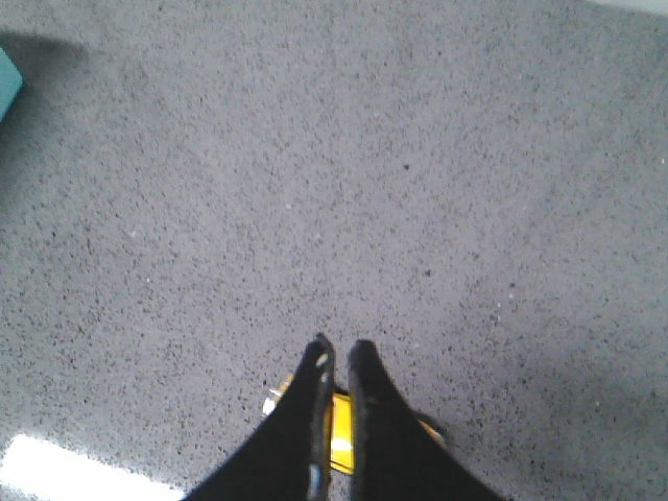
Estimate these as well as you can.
Give the depth of the point at [48, 364] relative to the camera.
Answer: 35.8 cm
So how far away from us is the point at [106, 432] in this picture?
Answer: 34.1 cm
What's the depth to the point at [221, 118]?
Answer: 43.3 cm
What depth does the camera see the point at [469, 396] at?
Answer: 34.1 cm
checking depth order, the point at [85, 483] or the point at [614, 222] nearer the camera?
Answer: The point at [85, 483]
